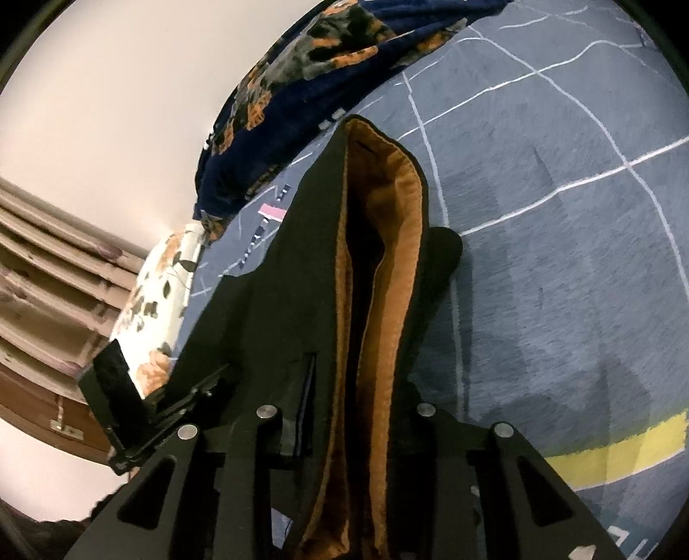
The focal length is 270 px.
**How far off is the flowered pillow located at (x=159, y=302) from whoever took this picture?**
63.3 centimetres

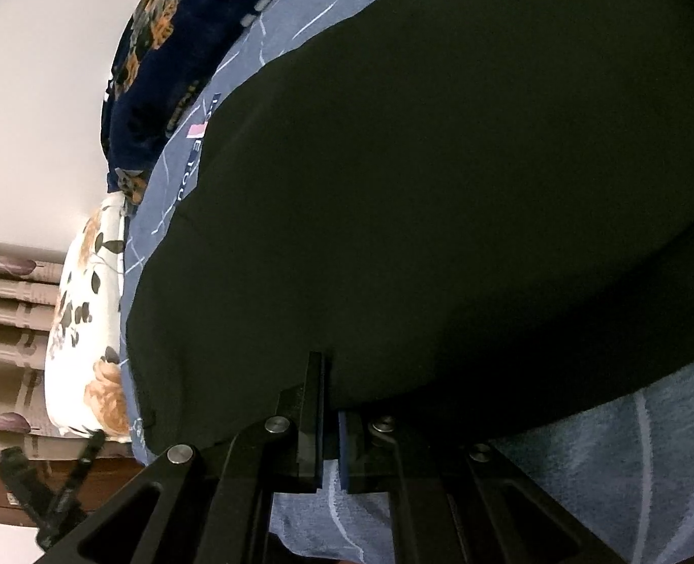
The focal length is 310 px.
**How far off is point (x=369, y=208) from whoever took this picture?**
11.8 centimetres

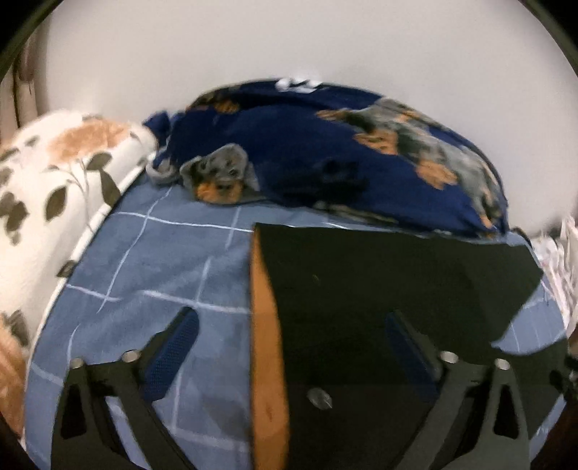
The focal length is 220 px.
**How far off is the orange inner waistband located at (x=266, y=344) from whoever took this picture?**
16.8 centimetres

